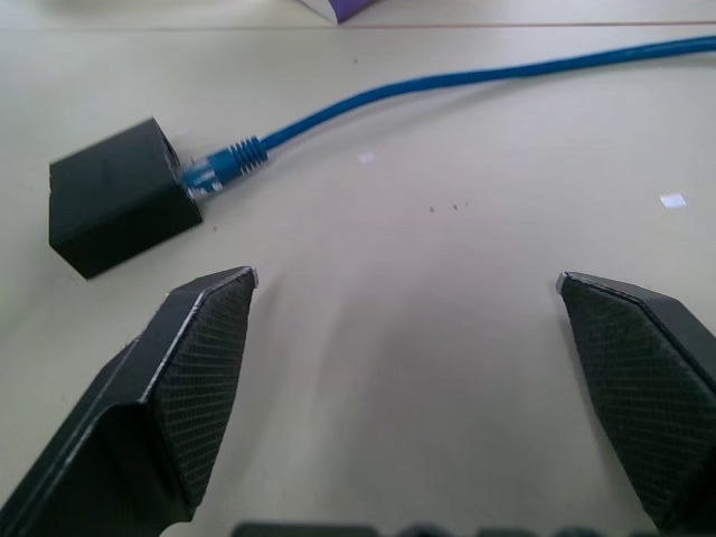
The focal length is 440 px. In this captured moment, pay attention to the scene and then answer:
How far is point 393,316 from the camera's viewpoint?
0.357 feet

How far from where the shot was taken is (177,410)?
0.206 feet

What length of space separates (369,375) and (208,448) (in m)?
0.04

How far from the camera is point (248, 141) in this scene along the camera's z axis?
14.6 cm

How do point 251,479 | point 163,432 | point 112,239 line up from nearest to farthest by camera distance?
point 163,432 → point 251,479 → point 112,239

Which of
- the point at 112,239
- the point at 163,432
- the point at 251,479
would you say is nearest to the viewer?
the point at 163,432

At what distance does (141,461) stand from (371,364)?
0.05m

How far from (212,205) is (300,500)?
0.323 feet

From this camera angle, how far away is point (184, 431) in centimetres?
6.5

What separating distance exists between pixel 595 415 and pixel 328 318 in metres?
0.06

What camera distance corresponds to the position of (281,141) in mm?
149

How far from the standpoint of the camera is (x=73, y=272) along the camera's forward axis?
140 mm

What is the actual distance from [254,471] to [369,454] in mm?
25

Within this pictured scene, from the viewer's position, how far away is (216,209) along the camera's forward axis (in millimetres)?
147

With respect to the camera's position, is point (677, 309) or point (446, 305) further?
point (446, 305)

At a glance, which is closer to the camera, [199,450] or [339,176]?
[199,450]

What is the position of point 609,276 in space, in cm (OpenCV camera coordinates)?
(6.2, 0.2, 10.6)

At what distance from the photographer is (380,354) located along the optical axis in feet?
0.34

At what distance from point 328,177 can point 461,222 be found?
47mm

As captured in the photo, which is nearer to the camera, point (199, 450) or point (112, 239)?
point (199, 450)

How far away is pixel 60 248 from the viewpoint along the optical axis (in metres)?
0.13

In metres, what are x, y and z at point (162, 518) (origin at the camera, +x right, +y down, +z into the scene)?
(-0.028, 0.037, 0.065)

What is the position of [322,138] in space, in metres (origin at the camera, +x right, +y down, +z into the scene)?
(-0.010, -0.046, 0.154)
